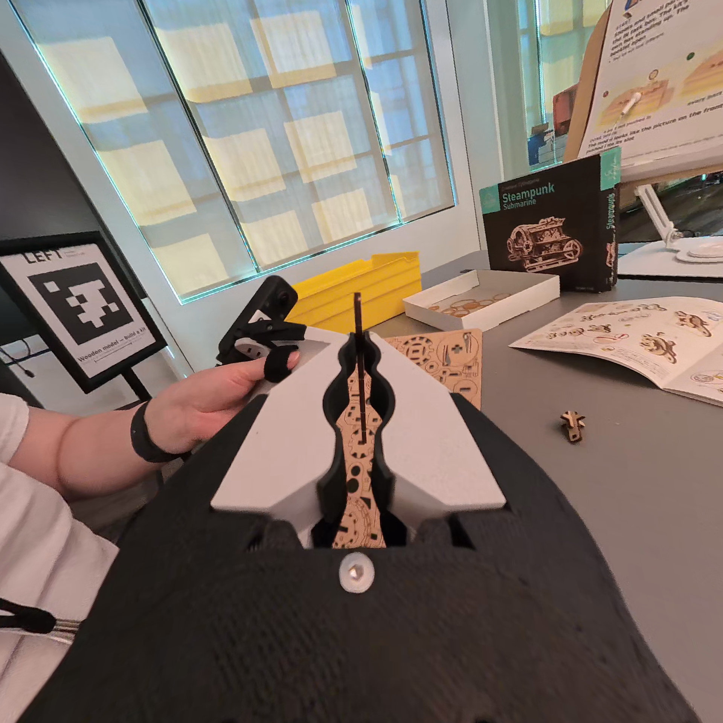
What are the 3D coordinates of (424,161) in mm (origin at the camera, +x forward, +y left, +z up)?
(3121, -645, 2060)

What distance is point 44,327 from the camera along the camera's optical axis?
1.964 feet

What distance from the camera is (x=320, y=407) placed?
91 mm

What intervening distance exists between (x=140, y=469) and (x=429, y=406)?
1.211ft

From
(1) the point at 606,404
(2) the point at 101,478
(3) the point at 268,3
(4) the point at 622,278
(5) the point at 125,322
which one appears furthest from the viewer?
(3) the point at 268,3

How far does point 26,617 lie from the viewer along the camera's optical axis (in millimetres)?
202

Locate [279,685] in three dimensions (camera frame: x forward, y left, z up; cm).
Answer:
(3.9, 1.1, -4.2)

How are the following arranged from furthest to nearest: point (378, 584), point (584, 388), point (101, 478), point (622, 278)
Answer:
1. point (622, 278)
2. point (101, 478)
3. point (584, 388)
4. point (378, 584)

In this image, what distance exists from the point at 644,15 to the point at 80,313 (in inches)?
41.40

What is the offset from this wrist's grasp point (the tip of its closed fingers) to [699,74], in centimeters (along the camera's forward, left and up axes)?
(17.7, -37.0, 30.0)

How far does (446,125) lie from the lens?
3027 millimetres

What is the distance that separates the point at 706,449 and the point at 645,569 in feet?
0.324

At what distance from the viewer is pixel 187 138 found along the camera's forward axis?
92.28 inches

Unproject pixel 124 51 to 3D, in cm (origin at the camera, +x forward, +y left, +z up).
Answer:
(209.3, 163.3, 213.7)

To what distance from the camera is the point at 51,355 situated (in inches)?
87.57

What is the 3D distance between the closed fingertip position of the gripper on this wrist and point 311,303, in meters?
0.382

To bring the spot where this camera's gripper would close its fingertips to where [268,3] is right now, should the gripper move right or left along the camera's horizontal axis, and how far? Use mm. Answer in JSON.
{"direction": "left", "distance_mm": 711}

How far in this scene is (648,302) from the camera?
33.1cm

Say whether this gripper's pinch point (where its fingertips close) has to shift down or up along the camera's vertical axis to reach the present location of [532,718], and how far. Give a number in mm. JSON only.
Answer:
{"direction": "down", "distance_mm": 57}

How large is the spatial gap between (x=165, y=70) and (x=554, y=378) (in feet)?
10.730

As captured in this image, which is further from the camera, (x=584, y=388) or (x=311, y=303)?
(x=311, y=303)

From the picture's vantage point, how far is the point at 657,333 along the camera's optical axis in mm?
277

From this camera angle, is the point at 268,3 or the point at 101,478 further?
the point at 268,3

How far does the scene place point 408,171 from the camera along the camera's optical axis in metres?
3.088

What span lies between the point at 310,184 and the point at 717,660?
321.5 centimetres

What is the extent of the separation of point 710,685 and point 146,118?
3.314m

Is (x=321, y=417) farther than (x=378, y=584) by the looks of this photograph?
Yes
